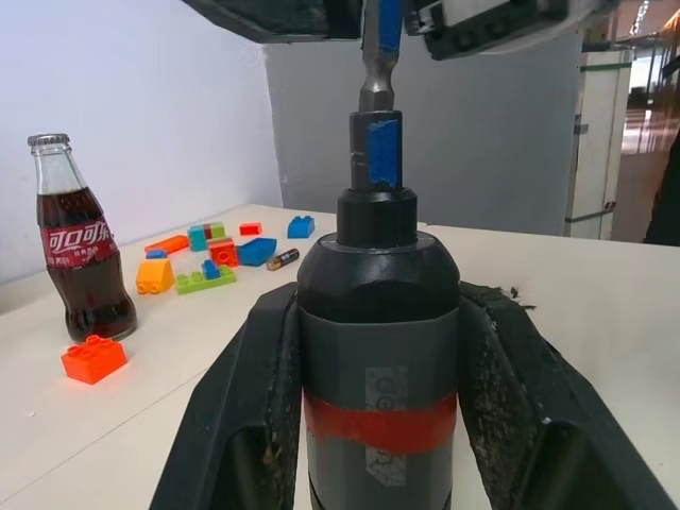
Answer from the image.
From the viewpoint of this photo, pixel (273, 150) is 94.2 cm away.
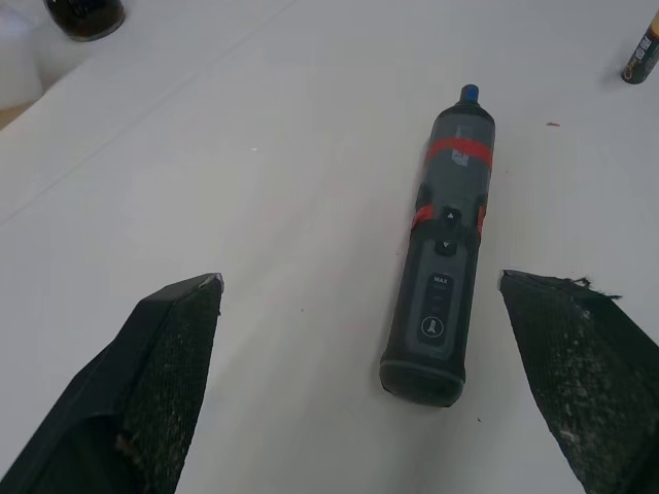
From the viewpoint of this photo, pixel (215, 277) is 10.0 cm away.
